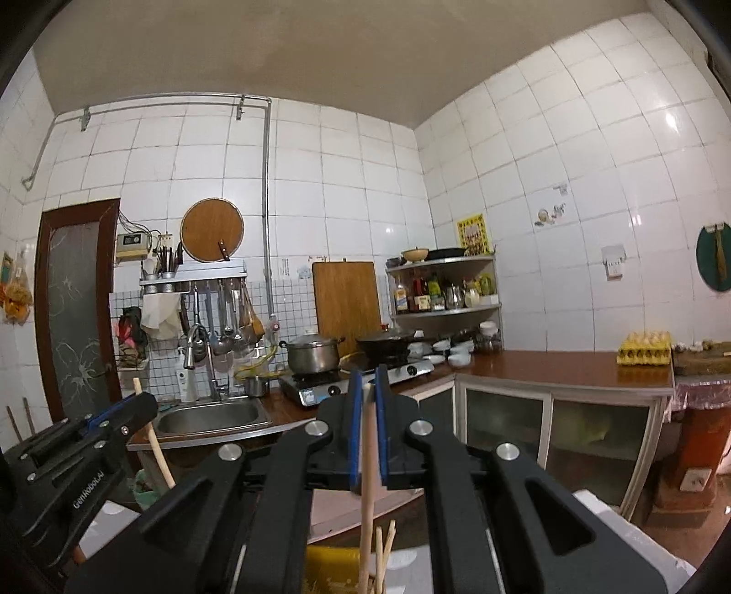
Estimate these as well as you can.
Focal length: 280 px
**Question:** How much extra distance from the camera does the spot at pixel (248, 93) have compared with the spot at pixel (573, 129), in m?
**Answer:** approximately 0.4 meters

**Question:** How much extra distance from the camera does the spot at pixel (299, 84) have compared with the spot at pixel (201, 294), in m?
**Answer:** approximately 0.2 meters

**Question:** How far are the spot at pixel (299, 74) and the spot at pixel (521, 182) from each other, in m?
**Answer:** approximately 1.6 meters

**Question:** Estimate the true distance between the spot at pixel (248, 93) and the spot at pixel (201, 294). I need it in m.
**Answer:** approximately 1.4 meters

